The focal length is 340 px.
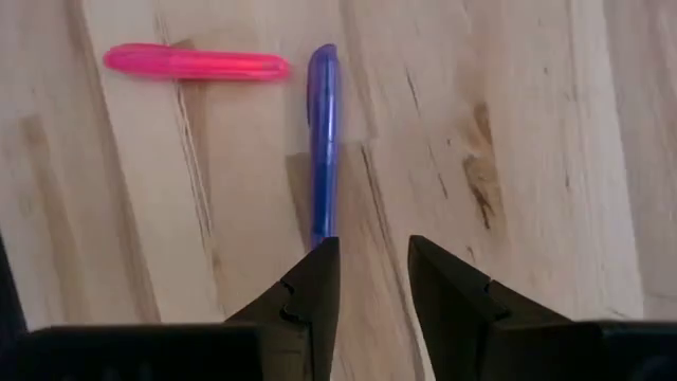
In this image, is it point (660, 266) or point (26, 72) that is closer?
point (660, 266)

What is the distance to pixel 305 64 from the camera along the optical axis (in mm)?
149

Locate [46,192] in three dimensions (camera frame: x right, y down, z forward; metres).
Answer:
(-0.169, 0.001, 0.191)

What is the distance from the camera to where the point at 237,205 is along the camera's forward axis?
165 mm

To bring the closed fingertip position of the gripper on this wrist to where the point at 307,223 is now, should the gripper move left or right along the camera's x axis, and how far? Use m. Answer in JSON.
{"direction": "left", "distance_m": 0.028}

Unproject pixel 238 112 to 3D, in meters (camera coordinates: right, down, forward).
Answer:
(-0.050, -0.036, 0.159)

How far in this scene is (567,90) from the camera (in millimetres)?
127

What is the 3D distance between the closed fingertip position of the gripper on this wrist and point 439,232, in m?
0.045

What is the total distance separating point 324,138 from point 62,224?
0.164m

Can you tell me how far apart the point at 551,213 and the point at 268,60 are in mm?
132

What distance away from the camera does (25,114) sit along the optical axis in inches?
7.40

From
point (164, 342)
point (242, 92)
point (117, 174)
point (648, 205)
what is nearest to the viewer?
point (164, 342)

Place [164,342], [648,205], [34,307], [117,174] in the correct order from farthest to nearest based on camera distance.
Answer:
[34,307] → [117,174] → [648,205] → [164,342]

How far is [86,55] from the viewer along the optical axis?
17.4cm

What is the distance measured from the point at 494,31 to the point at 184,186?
0.155m

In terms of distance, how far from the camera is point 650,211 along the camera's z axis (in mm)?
125

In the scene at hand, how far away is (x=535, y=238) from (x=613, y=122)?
5.1 cm

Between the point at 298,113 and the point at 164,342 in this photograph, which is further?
the point at 298,113

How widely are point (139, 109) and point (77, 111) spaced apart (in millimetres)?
39

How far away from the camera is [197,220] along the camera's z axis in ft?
0.562

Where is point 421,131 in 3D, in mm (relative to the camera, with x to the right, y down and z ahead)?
(32, -24, 141)

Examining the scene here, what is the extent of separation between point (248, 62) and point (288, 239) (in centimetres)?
8.1

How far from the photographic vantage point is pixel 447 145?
0.139 m

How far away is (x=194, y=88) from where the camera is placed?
162 mm

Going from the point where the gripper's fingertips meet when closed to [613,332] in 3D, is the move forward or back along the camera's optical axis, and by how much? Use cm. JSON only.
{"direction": "back", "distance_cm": 7.4}

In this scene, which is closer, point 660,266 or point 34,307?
point 660,266

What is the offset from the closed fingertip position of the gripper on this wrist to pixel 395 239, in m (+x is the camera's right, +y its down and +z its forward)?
(0.011, 0.003, 0.040)
